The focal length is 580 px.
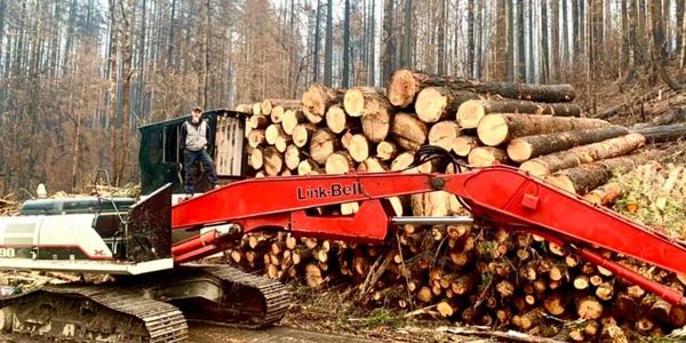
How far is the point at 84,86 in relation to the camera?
3662 cm

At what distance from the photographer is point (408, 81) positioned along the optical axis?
24.1 feet

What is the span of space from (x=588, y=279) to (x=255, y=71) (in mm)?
28825

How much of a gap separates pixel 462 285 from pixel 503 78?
39.5 ft

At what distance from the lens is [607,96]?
2111cm

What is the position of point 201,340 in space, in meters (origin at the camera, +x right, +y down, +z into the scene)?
(-1.52, 1.81, 6.28)

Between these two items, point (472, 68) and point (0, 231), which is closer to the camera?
point (0, 231)

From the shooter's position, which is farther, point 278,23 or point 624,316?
point 278,23

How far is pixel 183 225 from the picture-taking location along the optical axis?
5.92m

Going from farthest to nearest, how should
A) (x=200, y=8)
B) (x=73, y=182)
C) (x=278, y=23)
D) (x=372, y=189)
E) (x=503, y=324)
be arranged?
1. (x=278, y=23)
2. (x=200, y=8)
3. (x=73, y=182)
4. (x=503, y=324)
5. (x=372, y=189)

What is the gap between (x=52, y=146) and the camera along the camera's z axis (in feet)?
108

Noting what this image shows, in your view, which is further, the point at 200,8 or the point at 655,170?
the point at 200,8

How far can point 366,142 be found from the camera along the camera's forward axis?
7715mm

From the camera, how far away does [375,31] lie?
45.5 metres

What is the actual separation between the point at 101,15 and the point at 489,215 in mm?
52509

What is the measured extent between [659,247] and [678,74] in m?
18.0

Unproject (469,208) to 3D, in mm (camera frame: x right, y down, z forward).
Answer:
(1013, 298, 4680)

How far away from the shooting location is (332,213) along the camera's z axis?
616 cm

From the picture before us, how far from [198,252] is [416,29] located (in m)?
35.1

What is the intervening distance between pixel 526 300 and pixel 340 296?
8.49ft

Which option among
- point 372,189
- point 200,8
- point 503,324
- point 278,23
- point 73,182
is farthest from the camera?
point 278,23

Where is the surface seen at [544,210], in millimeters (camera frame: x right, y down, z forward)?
(1462, 286, 4230)

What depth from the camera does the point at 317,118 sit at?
27.6 ft
